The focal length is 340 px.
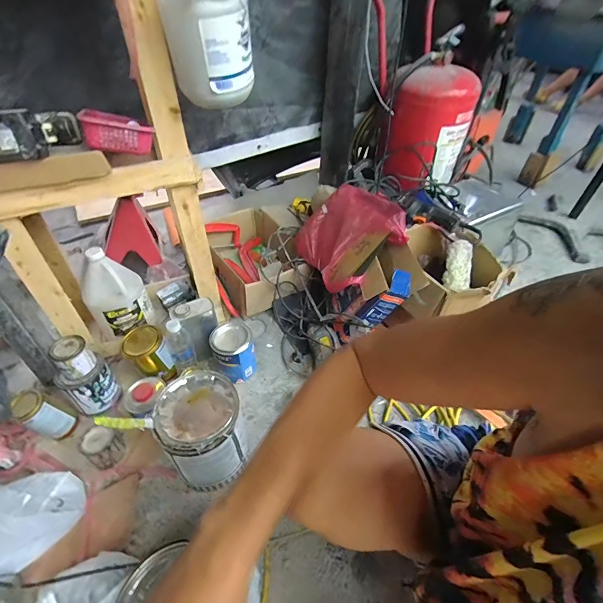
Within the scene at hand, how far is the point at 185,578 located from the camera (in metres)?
0.24

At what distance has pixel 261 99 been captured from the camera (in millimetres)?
1102

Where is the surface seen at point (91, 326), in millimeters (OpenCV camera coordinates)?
(-601, 72, 980)

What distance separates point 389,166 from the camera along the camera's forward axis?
1.18 metres

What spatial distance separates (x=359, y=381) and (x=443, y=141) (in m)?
1.08

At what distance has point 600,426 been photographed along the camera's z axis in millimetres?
179

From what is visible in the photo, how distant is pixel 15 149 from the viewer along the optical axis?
1.870ft

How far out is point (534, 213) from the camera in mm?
1441

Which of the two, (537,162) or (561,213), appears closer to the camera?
(561,213)

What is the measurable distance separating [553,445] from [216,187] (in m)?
1.78

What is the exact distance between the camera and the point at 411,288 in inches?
33.53

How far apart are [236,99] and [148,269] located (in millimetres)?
717

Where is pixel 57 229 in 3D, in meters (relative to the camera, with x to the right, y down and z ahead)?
(-0.965, -0.283, 1.359)

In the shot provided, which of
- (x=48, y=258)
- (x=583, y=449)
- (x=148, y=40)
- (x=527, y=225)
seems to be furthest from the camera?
(x=527, y=225)

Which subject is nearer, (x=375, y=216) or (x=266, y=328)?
(x=375, y=216)

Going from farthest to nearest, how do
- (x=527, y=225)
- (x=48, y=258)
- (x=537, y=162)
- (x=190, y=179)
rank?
(x=537, y=162), (x=527, y=225), (x=48, y=258), (x=190, y=179)

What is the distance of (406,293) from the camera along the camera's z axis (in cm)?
85.0

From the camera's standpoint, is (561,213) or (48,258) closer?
(48,258)

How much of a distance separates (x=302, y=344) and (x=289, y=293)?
184 mm

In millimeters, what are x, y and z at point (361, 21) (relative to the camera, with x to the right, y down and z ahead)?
(172, -795, 976)

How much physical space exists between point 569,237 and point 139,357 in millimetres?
1606

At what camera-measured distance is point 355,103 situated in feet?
3.86

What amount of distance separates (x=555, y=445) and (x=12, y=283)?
1.00 m
